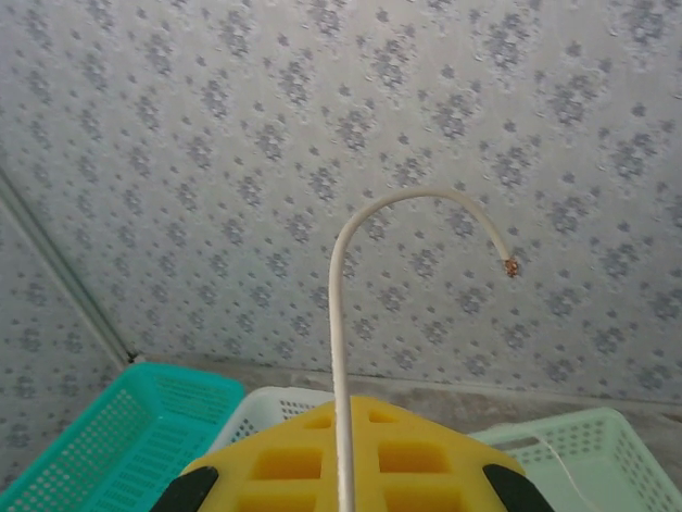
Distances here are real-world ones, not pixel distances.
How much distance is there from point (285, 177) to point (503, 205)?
282 millimetres

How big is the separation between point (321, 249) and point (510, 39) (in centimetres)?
35.4

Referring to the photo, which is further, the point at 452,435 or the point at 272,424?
the point at 272,424

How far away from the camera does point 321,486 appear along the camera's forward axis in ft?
0.20

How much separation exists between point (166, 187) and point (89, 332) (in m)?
0.46

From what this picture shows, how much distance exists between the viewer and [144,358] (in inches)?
37.72

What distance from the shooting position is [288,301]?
713 mm

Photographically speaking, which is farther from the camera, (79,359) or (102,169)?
(79,359)

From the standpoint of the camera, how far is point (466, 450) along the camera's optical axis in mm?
67

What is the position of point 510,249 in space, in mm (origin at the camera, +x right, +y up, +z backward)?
(212, 8, -528)

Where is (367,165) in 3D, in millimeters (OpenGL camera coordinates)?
(33, 111, -525)

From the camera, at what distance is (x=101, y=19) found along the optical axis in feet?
1.73

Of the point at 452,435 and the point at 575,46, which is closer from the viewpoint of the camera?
the point at 452,435

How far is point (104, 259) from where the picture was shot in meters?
0.81

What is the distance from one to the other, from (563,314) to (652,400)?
0.19 m

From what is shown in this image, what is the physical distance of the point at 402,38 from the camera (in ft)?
1.42

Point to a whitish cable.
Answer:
[339, 312]

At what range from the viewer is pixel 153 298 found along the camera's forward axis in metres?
0.83
